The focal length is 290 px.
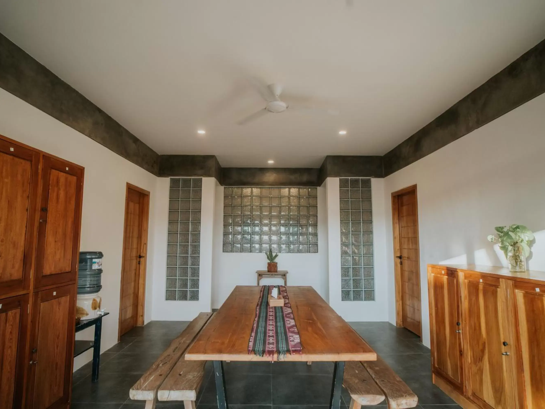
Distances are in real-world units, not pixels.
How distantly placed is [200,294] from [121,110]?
3053mm

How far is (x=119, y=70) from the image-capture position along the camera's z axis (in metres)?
2.51

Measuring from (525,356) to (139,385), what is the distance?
7.80 feet

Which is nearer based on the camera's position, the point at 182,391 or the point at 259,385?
the point at 182,391

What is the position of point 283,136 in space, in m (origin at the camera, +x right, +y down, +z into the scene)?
(0.16, -0.96, 4.05)

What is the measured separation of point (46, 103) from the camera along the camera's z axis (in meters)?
2.55

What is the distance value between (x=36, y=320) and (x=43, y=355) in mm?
268

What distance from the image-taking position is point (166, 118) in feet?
11.5

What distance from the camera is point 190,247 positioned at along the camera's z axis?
4.95 metres

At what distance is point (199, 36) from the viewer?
81.0 inches

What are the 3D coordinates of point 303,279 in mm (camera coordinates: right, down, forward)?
(619, 1492, 5695)

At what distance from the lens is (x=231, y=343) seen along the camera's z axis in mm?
1699

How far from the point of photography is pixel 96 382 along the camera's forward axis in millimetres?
2754

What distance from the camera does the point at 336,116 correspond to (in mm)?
3404

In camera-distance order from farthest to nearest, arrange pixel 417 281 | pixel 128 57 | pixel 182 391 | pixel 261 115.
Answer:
1. pixel 417 281
2. pixel 261 115
3. pixel 128 57
4. pixel 182 391

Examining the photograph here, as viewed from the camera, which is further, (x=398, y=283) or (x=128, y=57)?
(x=398, y=283)

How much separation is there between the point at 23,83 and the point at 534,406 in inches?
165

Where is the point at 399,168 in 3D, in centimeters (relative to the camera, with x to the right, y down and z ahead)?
(200, -57, 445)

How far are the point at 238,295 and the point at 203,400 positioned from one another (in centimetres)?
98

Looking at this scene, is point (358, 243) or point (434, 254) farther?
point (358, 243)

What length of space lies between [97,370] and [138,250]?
6.76 feet

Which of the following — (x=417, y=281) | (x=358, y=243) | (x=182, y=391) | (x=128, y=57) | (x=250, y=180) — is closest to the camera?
(x=182, y=391)

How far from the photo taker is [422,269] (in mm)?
3754
